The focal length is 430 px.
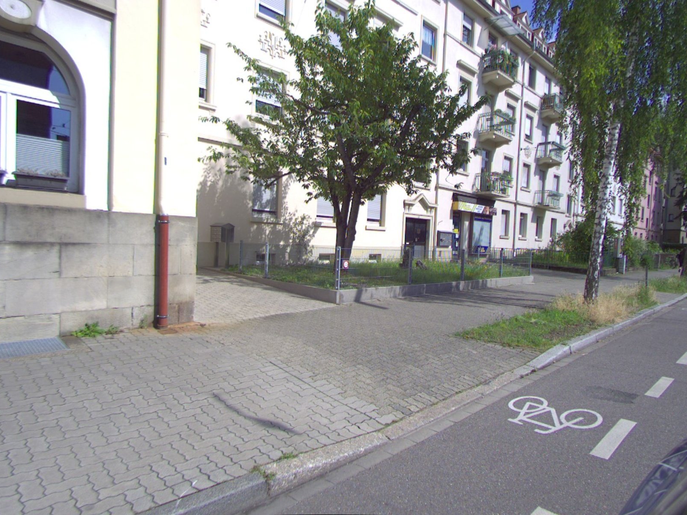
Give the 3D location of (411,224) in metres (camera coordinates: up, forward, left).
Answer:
(1.52, 20.70, -3.27)

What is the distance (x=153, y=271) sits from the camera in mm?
5876

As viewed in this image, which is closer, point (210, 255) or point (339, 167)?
point (339, 167)

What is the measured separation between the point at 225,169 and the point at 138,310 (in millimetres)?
8207

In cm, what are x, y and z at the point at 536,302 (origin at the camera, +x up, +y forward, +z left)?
(-106, 1054, -470)

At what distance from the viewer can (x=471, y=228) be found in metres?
24.1

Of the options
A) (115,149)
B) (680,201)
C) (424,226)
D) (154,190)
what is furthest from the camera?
(680,201)

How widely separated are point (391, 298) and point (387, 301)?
0.25 m

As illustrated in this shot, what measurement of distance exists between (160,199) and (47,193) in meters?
1.32

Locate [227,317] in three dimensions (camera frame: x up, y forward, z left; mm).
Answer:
(-946, 6951, 1912)

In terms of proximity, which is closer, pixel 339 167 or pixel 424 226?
pixel 339 167

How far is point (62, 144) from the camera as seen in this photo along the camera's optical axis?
5459 millimetres

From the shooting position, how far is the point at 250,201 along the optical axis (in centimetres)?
1394

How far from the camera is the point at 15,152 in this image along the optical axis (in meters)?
5.09

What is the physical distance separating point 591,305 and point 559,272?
1295 cm

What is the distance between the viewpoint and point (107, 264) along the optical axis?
17.9 ft

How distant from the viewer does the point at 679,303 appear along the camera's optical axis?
12948mm

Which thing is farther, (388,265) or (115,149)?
(388,265)

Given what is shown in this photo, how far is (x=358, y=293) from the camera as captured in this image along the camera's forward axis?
909 centimetres

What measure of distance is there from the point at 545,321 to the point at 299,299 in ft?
15.3

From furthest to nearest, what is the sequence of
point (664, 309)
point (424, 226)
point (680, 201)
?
point (680, 201) → point (424, 226) → point (664, 309)

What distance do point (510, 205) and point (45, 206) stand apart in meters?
26.7

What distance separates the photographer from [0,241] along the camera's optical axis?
4.65m
